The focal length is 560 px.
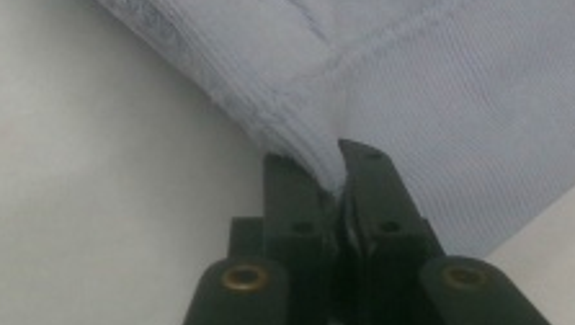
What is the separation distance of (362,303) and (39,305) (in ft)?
0.22

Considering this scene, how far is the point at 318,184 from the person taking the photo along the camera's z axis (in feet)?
0.30

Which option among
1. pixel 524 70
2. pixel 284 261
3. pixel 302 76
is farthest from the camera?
pixel 524 70

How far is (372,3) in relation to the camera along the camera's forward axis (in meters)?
0.13

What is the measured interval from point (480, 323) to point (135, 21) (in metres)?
0.08

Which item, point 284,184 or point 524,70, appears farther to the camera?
point 524,70

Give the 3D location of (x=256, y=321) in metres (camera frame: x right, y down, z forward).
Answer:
(-0.004, 0.018, 0.064)

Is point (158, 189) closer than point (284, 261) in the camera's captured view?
No

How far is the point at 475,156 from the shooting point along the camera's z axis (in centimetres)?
12.9

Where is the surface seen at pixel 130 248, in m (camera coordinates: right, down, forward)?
(-0.033, 0.018, 0.116)

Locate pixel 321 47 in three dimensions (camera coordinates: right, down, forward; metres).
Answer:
(0.007, -0.024, 0.119)

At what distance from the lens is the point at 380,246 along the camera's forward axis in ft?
0.25

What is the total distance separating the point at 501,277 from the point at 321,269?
0.92 inches

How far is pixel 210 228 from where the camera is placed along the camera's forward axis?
12.1cm

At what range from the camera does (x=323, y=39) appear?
4.74 inches

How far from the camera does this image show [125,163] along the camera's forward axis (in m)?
0.12

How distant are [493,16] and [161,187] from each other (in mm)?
94

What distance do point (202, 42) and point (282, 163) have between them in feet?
0.08

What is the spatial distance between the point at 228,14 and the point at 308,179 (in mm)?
37

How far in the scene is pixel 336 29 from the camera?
0.12 meters

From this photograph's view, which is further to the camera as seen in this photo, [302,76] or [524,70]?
[524,70]

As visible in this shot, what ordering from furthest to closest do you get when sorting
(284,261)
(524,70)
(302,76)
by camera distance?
(524,70), (302,76), (284,261)

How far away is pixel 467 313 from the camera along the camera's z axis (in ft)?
0.21
